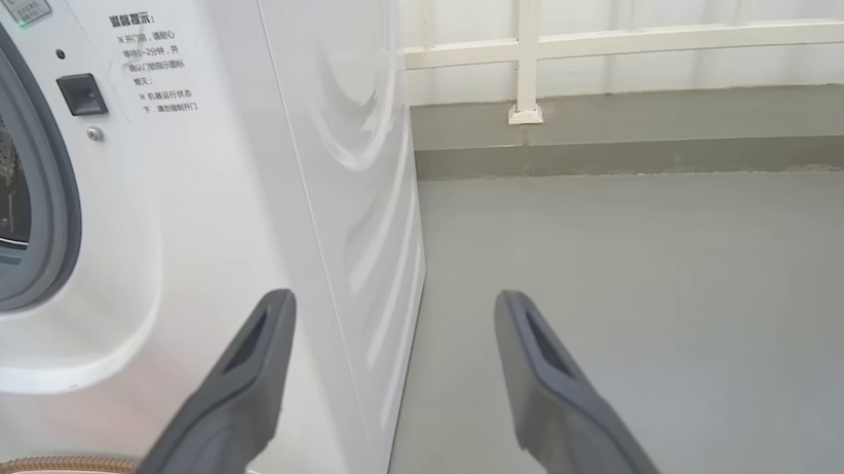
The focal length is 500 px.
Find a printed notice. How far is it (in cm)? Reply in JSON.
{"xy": [148, 45], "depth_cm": 22.1}
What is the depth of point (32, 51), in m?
0.253
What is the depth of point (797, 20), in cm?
90.2
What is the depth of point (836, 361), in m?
0.570
